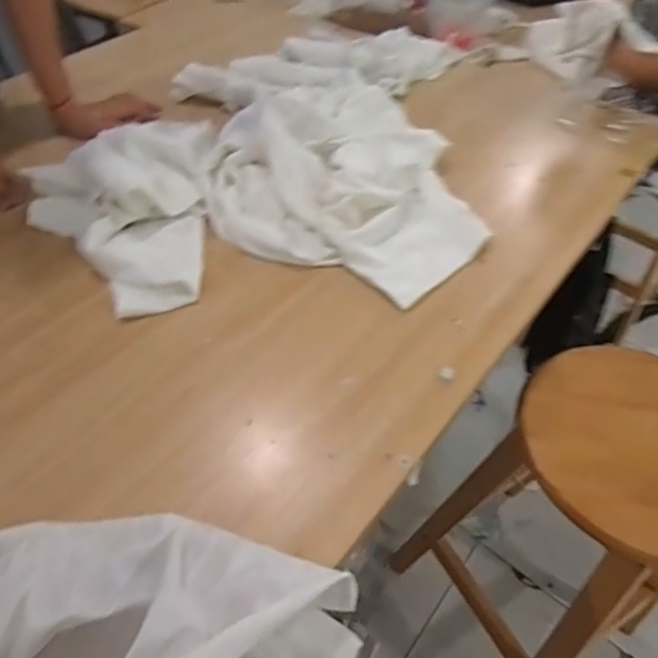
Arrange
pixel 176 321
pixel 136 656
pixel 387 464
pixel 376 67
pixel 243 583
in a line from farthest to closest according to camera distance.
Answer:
pixel 376 67
pixel 176 321
pixel 387 464
pixel 243 583
pixel 136 656

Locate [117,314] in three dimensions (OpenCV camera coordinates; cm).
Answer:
(-27.3, -2.1, 67.1)

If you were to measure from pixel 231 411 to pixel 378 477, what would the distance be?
0.570 feet

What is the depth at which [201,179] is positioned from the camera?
80.2cm

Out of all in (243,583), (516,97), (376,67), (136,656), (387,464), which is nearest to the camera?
(136,656)

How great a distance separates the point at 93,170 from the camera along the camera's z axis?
0.777 metres

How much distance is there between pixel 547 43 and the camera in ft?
3.990

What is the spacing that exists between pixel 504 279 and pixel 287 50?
68.3 centimetres

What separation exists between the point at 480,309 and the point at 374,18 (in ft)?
2.972

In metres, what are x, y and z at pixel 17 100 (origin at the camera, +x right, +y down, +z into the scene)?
(-0.670, -0.492, 1.060)

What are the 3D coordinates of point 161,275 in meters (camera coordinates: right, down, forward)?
(-0.237, -0.078, 0.731)

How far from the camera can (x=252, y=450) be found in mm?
576

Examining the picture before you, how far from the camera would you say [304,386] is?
2.033 feet

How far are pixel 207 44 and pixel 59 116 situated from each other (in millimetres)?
501

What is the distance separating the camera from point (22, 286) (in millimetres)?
716

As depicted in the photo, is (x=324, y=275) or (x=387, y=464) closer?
(x=387, y=464)

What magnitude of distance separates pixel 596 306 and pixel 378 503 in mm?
723

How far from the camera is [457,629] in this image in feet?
3.831

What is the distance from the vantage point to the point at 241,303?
27.50 inches

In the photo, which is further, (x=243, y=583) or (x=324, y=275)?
(x=324, y=275)

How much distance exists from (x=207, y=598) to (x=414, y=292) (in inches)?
16.69

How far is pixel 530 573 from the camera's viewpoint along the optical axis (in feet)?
4.148

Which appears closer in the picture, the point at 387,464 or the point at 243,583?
the point at 243,583
